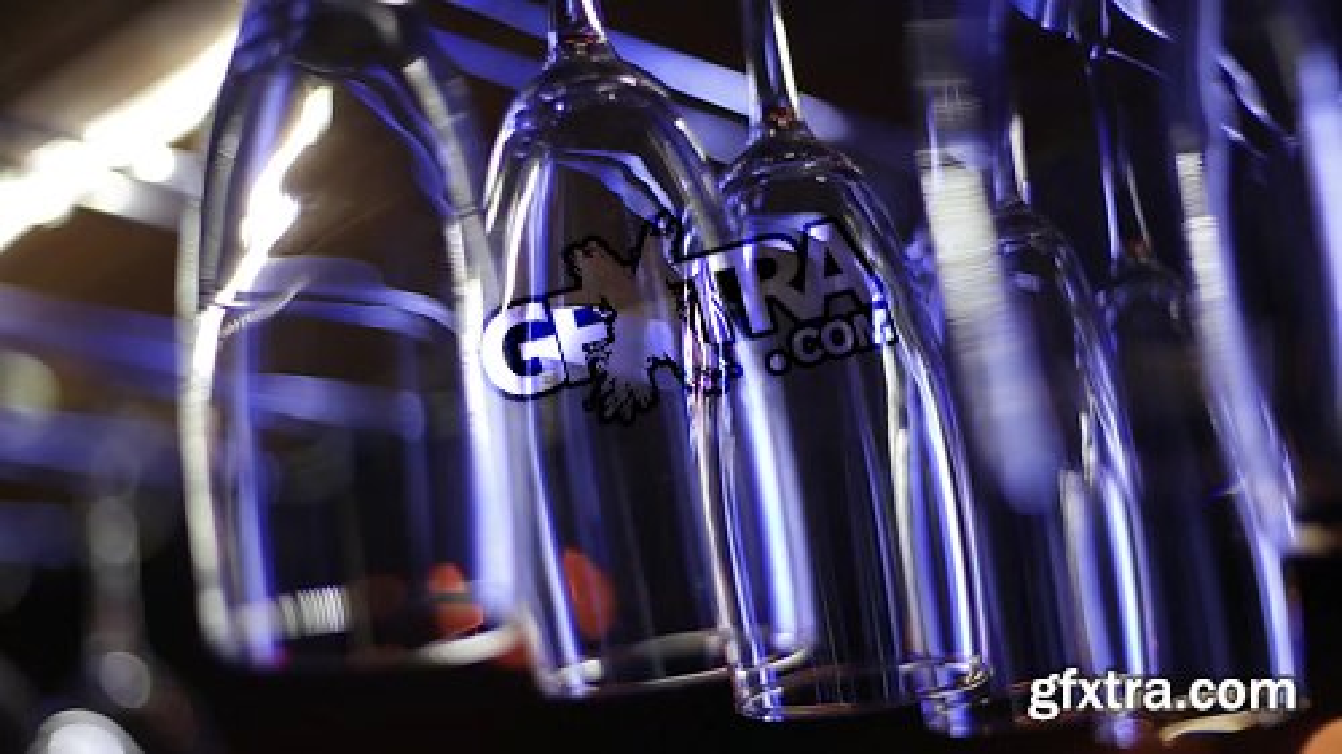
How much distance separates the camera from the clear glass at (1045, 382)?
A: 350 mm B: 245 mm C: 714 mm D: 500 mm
C
